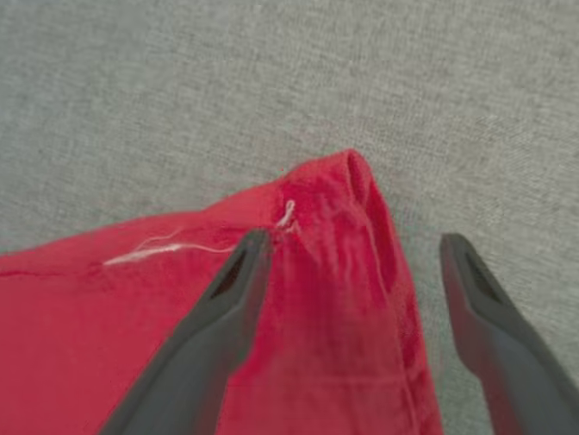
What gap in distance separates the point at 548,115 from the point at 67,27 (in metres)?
0.159

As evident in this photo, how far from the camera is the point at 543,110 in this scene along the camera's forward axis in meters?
0.113

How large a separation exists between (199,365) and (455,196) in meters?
0.084

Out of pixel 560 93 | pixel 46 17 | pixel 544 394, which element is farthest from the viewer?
pixel 46 17

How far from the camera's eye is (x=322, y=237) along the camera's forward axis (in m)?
0.121

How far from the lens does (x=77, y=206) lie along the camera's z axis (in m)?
0.149

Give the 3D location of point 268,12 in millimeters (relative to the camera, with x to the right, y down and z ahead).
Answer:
(-7, -65, 134)

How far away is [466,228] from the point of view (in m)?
0.118

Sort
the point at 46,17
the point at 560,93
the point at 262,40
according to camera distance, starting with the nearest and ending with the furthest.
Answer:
the point at 560,93
the point at 262,40
the point at 46,17

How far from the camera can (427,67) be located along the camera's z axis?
0.398 feet

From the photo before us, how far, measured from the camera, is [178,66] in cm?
14.0

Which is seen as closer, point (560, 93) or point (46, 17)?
point (560, 93)

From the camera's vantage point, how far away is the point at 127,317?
139 millimetres

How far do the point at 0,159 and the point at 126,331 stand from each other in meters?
0.078

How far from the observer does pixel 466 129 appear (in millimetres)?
118

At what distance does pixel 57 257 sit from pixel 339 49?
0.371ft

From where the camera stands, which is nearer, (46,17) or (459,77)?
(459,77)

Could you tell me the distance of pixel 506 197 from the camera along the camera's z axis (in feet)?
0.378

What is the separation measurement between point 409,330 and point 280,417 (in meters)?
0.045

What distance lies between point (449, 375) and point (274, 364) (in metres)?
0.051

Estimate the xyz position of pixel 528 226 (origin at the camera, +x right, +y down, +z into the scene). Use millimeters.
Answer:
(68, 3, 114)

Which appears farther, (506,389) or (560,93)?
(560,93)

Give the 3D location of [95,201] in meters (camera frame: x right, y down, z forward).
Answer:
(-0.063, -0.005, 0.147)
